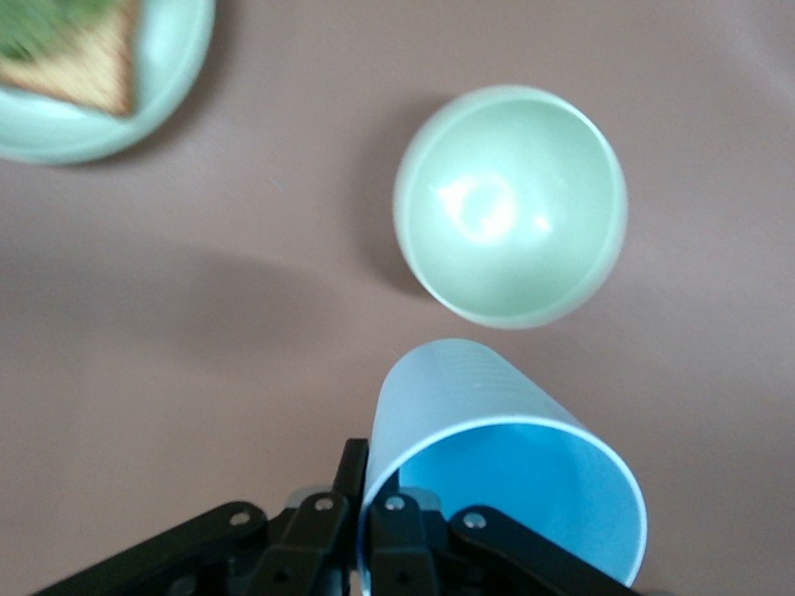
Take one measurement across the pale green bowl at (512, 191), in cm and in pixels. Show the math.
Real span ≈ 13.6 cm
Opposite edges: (428, 290), (593, 125)
Apparent span = √((593 − 428)² + (290 − 125)²) = 233 px
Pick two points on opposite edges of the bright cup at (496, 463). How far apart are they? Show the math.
Real span ≈ 6.7 cm
Opposite edges: (368, 469), (620, 458)
Apparent span = √((620 − 368)² + (469 − 458)²) = 252 px
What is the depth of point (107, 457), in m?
0.34
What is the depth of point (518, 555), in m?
0.10
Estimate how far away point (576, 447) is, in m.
0.16
